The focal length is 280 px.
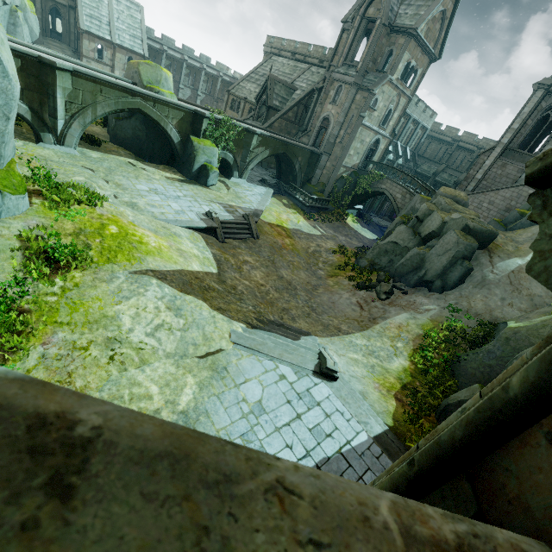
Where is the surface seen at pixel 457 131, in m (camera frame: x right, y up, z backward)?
(29.11, 23.16, -44.25)

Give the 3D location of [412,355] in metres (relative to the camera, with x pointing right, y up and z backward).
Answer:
(6.71, -3.92, -13.55)

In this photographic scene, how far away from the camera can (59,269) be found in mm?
8555

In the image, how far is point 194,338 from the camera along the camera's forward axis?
30.3ft

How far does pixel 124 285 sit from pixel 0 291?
2977mm

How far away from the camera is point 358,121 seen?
29.6 metres

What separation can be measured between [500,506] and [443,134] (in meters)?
57.7

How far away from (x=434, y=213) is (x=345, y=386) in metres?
15.1

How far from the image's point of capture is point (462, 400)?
9.66m

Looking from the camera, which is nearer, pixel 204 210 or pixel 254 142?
pixel 204 210

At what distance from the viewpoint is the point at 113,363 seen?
759 centimetres

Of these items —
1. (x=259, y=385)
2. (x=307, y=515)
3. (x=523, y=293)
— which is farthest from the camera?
(x=523, y=293)

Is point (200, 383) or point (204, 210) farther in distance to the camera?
point (204, 210)

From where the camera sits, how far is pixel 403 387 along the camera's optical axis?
11.9 metres

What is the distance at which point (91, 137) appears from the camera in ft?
72.0

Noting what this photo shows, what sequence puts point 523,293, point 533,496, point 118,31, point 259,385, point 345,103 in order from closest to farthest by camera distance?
point 533,496
point 259,385
point 523,293
point 345,103
point 118,31

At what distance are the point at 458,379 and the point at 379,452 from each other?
6346 mm

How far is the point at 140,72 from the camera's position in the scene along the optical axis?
21.1 m

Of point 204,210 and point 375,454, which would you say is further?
point 204,210

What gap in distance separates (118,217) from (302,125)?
106 ft

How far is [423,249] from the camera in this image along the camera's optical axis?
59.6 ft

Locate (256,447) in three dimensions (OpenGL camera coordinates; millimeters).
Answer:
(-512, -4517, -7281)

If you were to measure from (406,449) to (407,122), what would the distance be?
43048 mm
